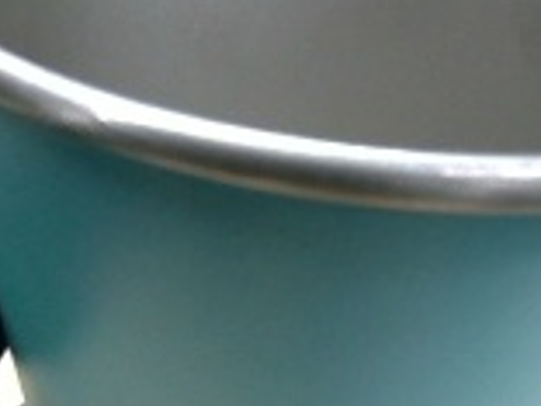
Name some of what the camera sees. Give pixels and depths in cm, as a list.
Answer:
- cup (331, 310): 5.0 cm

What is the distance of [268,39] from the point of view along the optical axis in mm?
120

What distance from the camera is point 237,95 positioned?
4.80 inches

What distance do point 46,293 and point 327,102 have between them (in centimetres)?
7.4

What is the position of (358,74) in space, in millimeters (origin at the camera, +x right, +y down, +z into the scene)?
(14, -21, 122)

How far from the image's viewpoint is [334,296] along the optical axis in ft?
0.162

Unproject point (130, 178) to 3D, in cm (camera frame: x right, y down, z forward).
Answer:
(-0.9, -0.2, 4.7)

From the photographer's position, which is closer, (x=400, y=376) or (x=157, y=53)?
(x=400, y=376)

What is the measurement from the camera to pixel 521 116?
0.104 meters

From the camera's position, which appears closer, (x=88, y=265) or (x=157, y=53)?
(x=88, y=265)

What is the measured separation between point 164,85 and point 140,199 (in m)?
0.069

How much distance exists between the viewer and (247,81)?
0.122 m

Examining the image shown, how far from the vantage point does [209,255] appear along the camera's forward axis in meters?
0.049

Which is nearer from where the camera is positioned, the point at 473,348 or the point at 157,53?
the point at 473,348

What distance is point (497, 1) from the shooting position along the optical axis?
0.104 meters

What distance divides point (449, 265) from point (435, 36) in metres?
0.073

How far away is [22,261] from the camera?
0.199 ft

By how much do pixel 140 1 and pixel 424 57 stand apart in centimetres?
4.4
